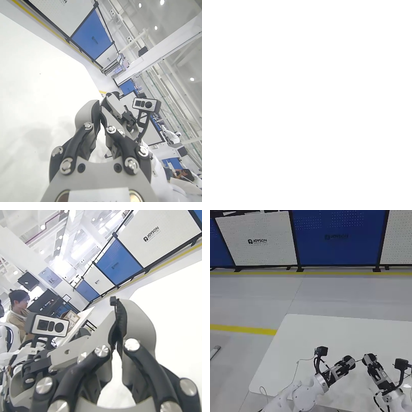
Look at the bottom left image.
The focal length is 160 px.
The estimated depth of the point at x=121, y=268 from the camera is 3.6 metres.
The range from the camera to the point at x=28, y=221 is 6.6 metres.
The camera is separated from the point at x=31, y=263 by 5.2 metres.
